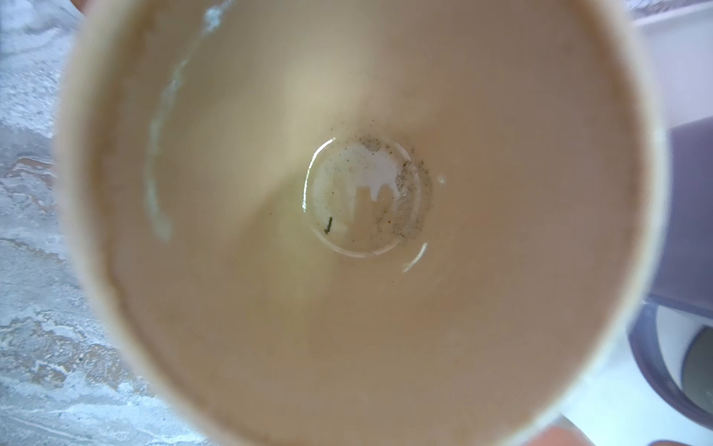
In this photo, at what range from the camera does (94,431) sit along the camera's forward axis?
0.564ft

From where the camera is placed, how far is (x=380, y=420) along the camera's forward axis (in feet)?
0.20

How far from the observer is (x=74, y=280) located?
6.32 inches

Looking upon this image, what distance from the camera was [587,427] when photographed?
159mm

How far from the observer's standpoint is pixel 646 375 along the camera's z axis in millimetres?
115

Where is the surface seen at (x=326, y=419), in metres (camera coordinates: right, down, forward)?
(-0.007, 0.046, 0.061)

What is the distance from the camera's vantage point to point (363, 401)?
66 millimetres

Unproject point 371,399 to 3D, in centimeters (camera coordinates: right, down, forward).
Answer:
(0.5, 4.5, 6.7)

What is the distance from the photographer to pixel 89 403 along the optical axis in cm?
17.0

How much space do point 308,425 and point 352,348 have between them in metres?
0.02

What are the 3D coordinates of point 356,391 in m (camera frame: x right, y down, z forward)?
(0.001, 0.040, 0.063)

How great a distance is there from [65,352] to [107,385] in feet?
0.11

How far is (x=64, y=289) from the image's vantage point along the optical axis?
0.532 feet

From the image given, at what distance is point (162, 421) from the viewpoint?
0.557 ft
